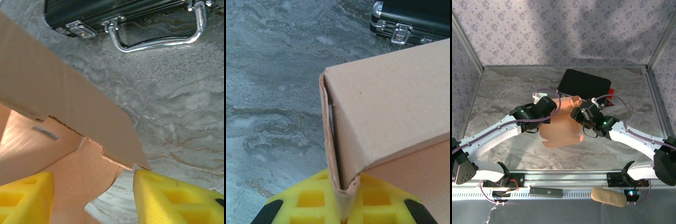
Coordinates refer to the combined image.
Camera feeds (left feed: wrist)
Input: Tell me the gap between the fingertips and the handle located at (157, 43). Report lengths in centimeters.
Output: 17.4 centimeters.
